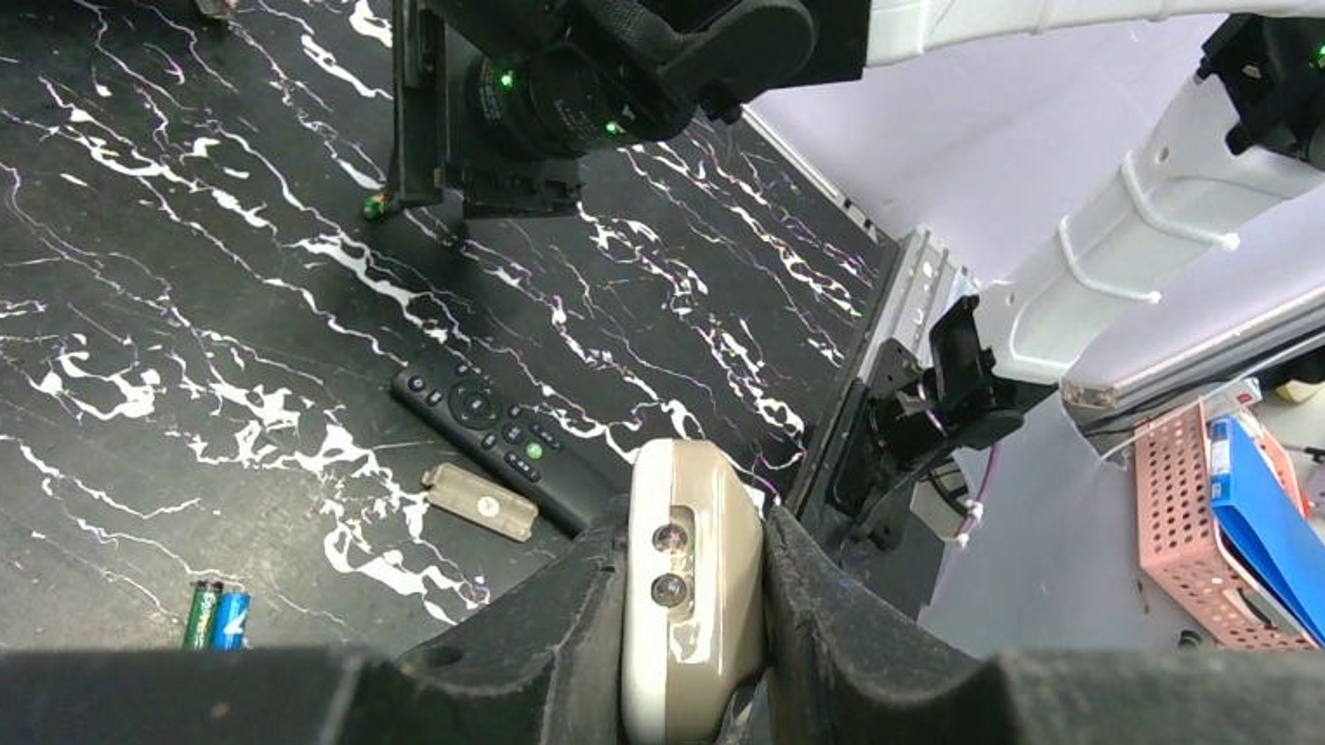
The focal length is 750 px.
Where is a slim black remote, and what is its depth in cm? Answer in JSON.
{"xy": [507, 438], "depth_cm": 40.6}
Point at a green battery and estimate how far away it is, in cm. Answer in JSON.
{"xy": [207, 589], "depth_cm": 30.8}
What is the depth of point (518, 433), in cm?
41.0
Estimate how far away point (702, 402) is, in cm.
52.0
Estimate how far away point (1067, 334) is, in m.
0.456
